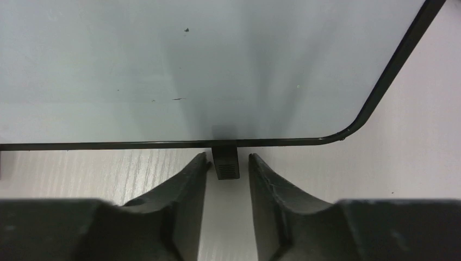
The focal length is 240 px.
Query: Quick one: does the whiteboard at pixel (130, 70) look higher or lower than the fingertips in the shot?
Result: Higher
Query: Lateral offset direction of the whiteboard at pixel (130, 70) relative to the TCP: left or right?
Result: Left
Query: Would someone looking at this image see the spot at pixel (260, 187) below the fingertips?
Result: Yes
